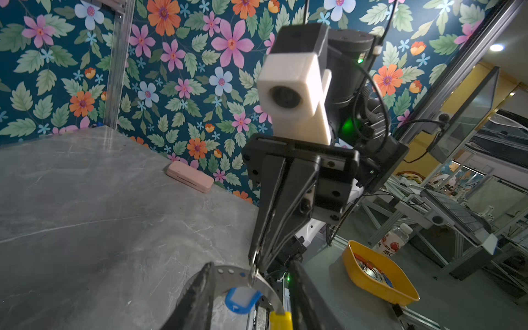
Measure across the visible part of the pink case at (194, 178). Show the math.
True span ≈ 16.5 cm
Endpoints: (169, 165), (211, 187)
Apparent span = √((211 - 169)² + (187 - 165)²) = 47 px
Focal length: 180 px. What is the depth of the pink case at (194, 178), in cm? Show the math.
Depth = focal length · true span / apparent span = 180 · 16.5 / 47 = 63.2 cm
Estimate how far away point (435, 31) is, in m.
0.526
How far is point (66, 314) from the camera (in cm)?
29.0
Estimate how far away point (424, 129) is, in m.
0.593
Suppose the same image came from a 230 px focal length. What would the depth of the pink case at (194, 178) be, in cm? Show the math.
Depth = focal length · true span / apparent span = 230 · 16.5 / 47 = 80.7 cm
